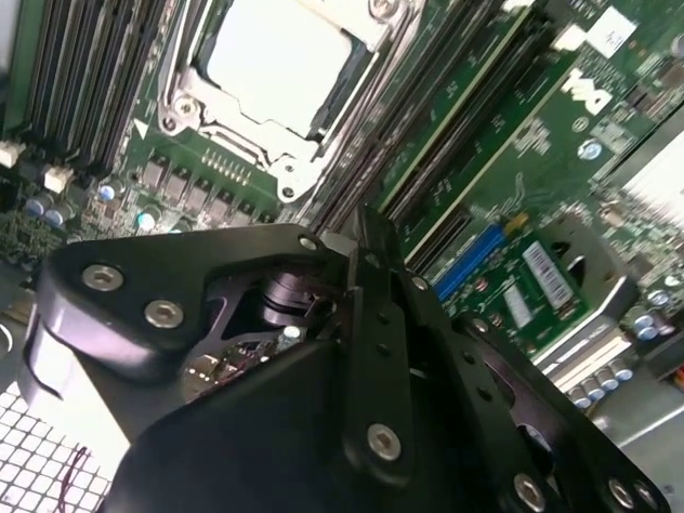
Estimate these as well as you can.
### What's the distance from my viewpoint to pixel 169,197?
~19.3 cm.

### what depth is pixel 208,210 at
~19.3 cm.

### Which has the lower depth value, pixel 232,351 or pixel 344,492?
Pixel 344,492.

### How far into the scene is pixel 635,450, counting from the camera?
~21.5 cm.

